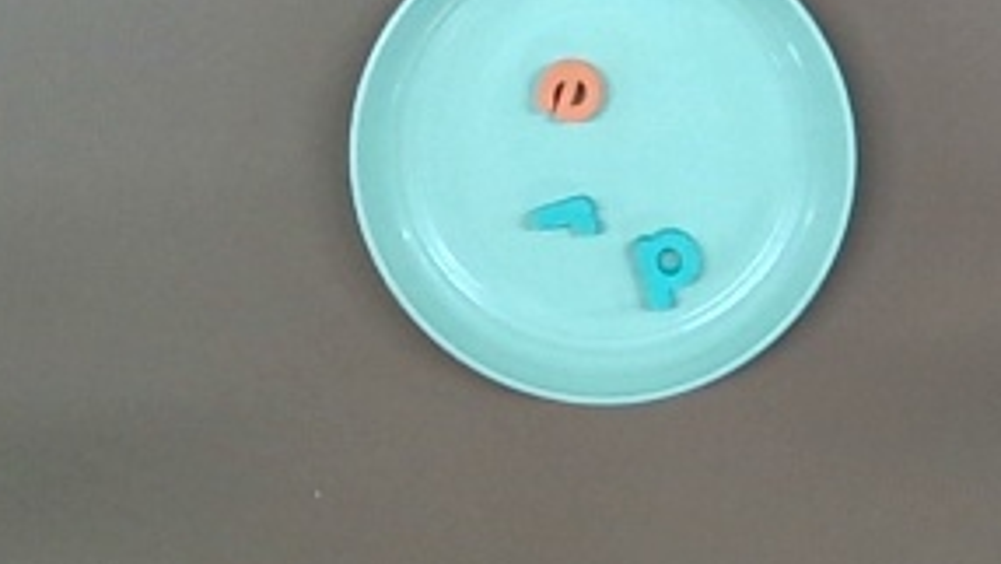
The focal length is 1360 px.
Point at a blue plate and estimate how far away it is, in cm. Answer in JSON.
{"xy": [603, 229], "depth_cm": 55.9}
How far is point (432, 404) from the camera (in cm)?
57.8
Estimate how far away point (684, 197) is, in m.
0.557
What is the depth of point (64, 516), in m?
0.587
